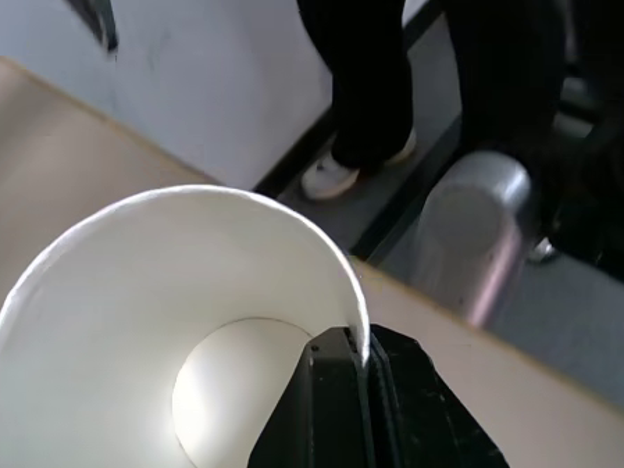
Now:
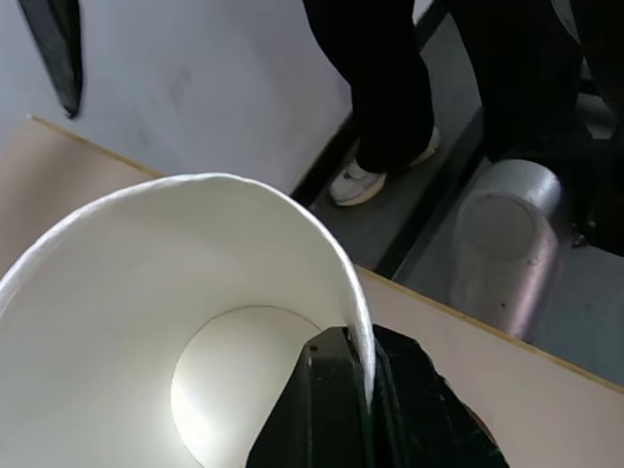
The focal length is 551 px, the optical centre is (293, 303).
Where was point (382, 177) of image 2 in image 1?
[355, 173]
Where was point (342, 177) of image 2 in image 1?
[315, 168]
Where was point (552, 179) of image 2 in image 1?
[523, 176]
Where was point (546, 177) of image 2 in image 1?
[518, 173]
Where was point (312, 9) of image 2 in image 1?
out of view
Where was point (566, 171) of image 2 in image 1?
[537, 170]
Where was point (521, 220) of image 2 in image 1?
[488, 214]
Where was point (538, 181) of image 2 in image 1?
[509, 176]
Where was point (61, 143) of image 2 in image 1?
[22, 86]
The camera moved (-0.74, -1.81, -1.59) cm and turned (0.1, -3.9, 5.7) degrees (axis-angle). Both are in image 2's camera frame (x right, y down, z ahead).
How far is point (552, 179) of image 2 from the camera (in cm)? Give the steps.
Match in image 1: (523, 176)
Lens distortion: small
Without the rotation = (523, 176) rotated by (-0.1, 3.9, -5.7) degrees = (554, 148)
Shift in y = 148 - 179 = -31 px
Pixels from centre = 148 - 303 = -155 px
Depth = (focal length * move down - pixels from centre * move ahead) / shift = (551 * (-1.81) - (-155) * (-1.59)) / (-31) = (-997.31 - 246.45) / (-31) = -1243.76 / (-31) = 40.1 cm
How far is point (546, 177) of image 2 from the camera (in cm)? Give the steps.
Match in image 1: (518, 173)
Lens distortion: small
Without the rotation = (518, 173) rotated by (-0.1, 3.9, -5.7) degrees = (548, 146)
Shift in y = 146 - 177 = -31 px
Pixels from centre = 146 - 303 = -157 px
Depth = (focal length * move down - pixels from centre * move ahead) / shift = (551 * (-1.81) - (-157) * (-1.59)) / (-31) = (-997.31 - 249.63) / (-31) = -1246.94 / (-31) = 40.2 cm
